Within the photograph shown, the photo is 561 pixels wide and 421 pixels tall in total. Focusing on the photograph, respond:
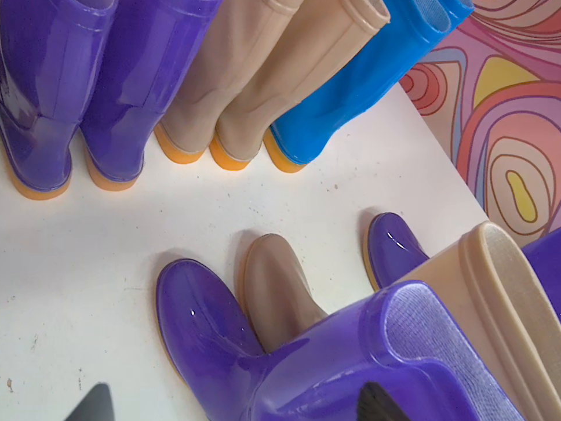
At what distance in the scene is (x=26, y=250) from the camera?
36.2 cm

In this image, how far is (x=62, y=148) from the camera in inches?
13.00

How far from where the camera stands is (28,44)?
215 mm

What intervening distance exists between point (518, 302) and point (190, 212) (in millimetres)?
337

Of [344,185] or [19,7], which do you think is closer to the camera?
[19,7]

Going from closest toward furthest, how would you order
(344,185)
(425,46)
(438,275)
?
(438,275) → (425,46) → (344,185)

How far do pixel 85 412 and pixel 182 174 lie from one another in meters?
0.427

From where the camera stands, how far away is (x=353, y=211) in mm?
615

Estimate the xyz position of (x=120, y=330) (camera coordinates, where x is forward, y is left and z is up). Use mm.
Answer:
(378, 161, -112)

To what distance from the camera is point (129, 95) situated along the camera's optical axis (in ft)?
1.013

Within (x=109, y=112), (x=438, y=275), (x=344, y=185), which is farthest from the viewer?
(x=344, y=185)

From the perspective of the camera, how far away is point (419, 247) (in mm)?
572

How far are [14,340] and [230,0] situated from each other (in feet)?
1.109

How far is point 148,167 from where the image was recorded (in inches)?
18.50

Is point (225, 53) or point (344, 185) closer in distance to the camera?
point (225, 53)

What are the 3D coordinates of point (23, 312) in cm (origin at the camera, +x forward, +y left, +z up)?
(34.1, 24.0, -8.9)

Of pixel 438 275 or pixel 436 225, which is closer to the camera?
pixel 438 275

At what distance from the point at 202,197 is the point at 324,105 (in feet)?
0.616

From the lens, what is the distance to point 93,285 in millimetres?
381

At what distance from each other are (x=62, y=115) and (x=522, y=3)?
2.524 feet

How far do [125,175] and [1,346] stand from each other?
0.188 m

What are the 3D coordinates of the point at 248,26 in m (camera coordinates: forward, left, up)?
(0.319, 0.028, 0.146)

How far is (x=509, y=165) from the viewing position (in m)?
0.782
